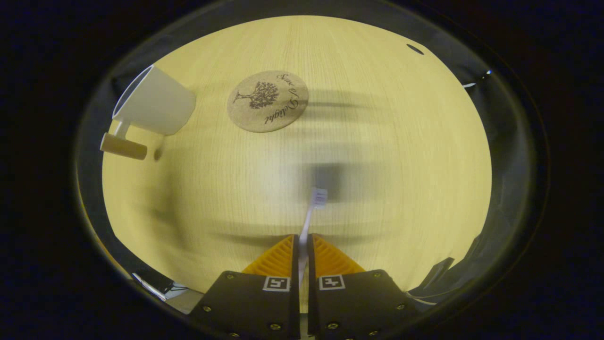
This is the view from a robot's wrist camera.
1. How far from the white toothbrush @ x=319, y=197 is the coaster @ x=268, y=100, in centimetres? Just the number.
12.7
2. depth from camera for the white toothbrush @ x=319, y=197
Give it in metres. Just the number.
0.143
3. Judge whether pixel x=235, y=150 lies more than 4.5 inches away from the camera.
yes
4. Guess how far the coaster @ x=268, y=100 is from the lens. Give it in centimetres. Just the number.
14.3
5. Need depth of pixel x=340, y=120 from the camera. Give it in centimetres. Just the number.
14.8
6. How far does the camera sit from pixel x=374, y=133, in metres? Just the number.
0.148
